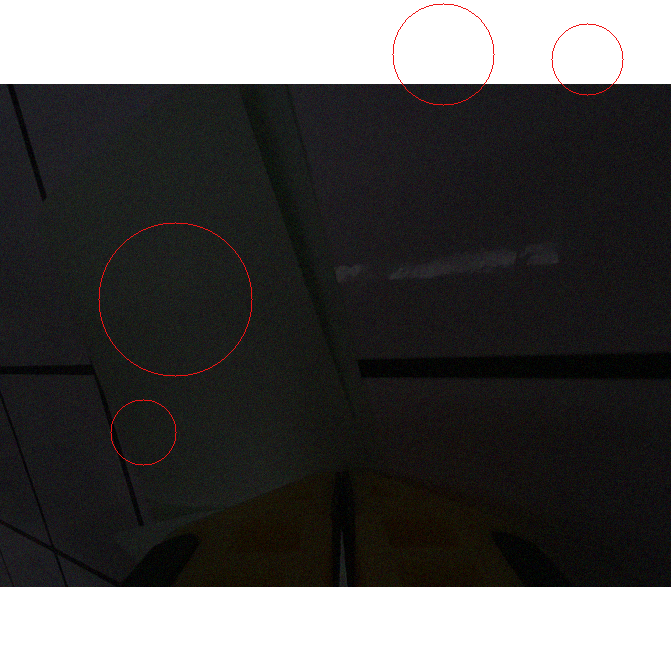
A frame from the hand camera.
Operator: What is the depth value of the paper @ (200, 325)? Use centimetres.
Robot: 10.8
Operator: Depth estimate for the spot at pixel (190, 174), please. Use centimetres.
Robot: 9.6
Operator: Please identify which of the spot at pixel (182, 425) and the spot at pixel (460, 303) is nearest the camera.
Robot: spot at pixel (460, 303)
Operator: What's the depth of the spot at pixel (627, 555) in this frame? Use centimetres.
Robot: 6.6
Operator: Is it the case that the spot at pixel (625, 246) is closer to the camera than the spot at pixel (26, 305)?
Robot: yes
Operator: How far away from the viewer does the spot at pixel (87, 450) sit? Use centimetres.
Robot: 16.5
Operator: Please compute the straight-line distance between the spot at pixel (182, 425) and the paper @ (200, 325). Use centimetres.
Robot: 3.5
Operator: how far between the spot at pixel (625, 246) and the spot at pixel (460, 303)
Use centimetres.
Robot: 2.4
